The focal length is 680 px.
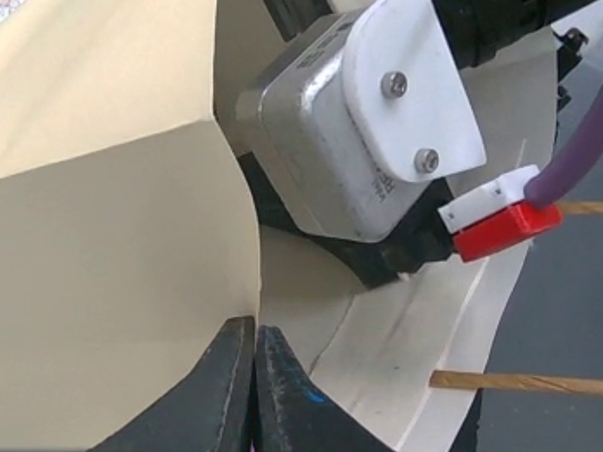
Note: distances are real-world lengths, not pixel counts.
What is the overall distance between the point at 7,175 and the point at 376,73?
0.265 feet

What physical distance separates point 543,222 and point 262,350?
72mm

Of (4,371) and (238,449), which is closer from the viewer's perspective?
(238,449)

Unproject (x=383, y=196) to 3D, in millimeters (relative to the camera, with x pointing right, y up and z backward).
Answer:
(18, 6, -153)

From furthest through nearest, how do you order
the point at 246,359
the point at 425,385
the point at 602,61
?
the point at 602,61, the point at 425,385, the point at 246,359

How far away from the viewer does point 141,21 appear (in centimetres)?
14.4

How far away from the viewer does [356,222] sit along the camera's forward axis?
0.152 meters

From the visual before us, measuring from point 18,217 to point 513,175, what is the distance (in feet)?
0.363

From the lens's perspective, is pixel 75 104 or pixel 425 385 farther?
pixel 425 385

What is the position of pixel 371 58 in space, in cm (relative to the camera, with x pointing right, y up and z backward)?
(1.4, 3.4, -14.0)

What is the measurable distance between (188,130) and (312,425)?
60 mm

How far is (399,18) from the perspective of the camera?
0.144m

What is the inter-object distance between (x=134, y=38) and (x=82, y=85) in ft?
0.048

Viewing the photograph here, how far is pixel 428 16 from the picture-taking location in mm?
150

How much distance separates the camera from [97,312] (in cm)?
16.0

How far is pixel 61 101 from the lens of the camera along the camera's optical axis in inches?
5.64

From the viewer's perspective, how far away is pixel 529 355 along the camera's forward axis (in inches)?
19.54

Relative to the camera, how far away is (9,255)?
0.519 ft

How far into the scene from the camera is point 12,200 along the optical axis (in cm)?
14.6

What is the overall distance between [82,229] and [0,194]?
0.021 metres

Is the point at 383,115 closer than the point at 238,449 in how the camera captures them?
No

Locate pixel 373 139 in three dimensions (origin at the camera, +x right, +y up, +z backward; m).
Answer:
(0.015, 0.018, -0.143)

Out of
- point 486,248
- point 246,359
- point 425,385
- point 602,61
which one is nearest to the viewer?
point 246,359
